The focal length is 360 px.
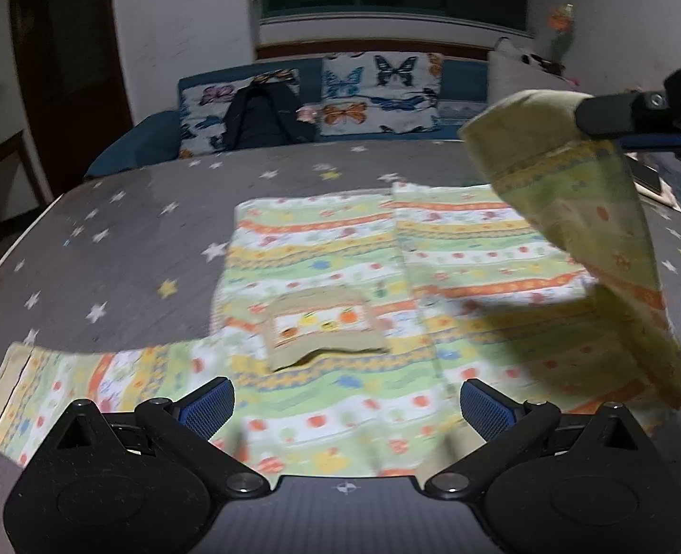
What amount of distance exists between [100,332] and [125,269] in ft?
0.281

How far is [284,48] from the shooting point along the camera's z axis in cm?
175.8

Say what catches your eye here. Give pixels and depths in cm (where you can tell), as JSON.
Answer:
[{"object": "shirt", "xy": [346, 255], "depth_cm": 30.8}, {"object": "sleeve cuff", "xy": [522, 112]}, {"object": "table", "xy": [109, 226], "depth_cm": 38.5}]

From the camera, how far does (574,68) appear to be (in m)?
1.688

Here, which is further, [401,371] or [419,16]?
[419,16]

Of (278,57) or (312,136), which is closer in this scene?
(312,136)

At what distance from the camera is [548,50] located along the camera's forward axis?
1.868 meters

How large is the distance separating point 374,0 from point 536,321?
105.24 inches

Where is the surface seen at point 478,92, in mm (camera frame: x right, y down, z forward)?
(755, -1031, 1664)

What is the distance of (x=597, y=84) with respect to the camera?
1.532 metres

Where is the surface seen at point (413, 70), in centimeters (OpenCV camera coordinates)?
(35.9, -104.4, 153.6)

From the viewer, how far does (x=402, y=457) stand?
0.534 feet

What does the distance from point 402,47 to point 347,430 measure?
2.222 metres

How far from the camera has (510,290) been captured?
0.872 ft

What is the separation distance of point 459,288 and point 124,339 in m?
0.273

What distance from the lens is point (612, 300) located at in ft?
0.730

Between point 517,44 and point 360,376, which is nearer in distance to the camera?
point 360,376

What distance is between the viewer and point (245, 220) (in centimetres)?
33.0
